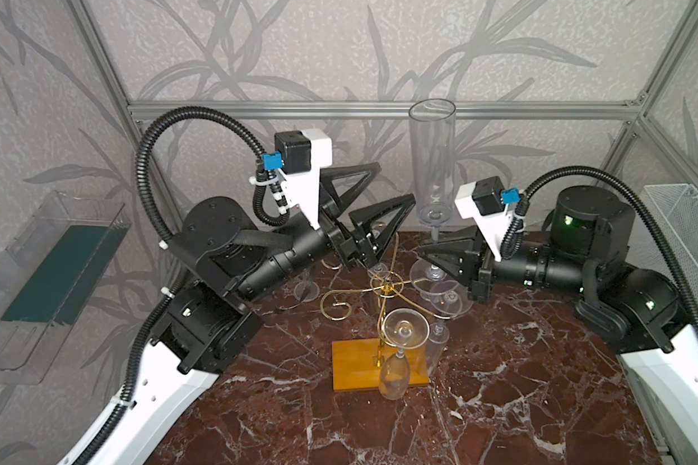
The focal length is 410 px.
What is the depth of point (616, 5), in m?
0.823
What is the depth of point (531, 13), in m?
0.835
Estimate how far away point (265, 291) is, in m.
0.434
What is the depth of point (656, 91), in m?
0.918
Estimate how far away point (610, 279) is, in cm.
44.8
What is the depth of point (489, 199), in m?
0.430
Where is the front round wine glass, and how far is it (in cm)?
(403, 329), 63.2 cm
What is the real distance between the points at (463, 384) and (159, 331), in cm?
70.9
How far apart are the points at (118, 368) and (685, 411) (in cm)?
105.0
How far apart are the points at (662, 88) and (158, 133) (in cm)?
105.1
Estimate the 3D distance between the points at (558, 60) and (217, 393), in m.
1.053
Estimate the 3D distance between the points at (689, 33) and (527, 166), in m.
0.409
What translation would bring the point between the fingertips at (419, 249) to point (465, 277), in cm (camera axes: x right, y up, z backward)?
5.4, -3.6, 2.9
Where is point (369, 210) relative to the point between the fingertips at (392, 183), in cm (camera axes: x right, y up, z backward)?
-2.7, -3.8, 5.6
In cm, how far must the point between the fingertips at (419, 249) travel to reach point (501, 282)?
11.3
